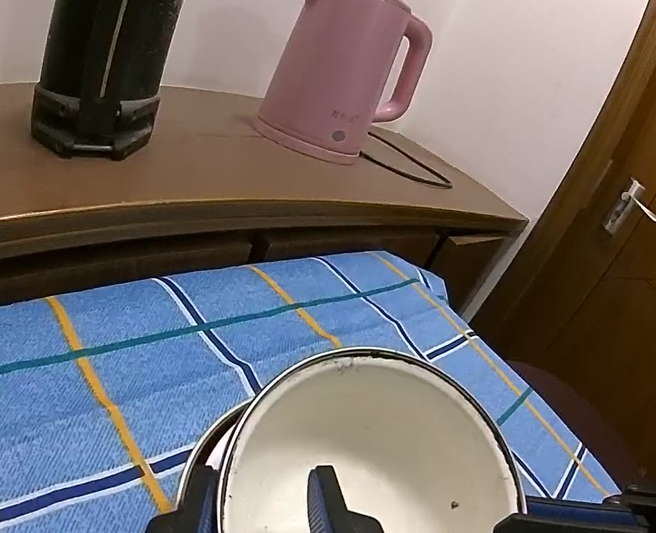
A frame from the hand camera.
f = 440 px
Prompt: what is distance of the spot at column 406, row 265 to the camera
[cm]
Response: around 47.7cm

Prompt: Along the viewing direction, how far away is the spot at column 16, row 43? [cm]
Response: around 42.6cm

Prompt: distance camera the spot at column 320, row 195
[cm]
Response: around 41.6cm

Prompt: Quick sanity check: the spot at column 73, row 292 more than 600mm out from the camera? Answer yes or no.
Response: no

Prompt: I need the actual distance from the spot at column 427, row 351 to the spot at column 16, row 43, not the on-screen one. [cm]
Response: around 60.8cm

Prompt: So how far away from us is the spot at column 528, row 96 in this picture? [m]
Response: around 0.847m

